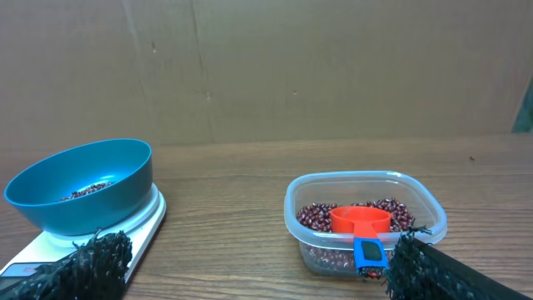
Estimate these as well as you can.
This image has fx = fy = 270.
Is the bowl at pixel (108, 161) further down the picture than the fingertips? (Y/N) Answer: N.
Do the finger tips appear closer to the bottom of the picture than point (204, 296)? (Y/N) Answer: N.
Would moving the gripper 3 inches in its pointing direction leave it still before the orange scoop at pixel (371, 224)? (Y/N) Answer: Y
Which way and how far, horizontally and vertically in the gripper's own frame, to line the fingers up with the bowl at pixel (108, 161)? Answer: The alignment correction needed for the bowl at pixel (108, 161) in the gripper's own frame is 9.9 inches left and 4.9 inches down.
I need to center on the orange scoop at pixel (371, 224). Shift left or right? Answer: Right, that's it.
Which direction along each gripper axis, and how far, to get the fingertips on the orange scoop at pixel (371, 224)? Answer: Go 4.0 inches right, 4.0 inches down and 5.3 inches forward.
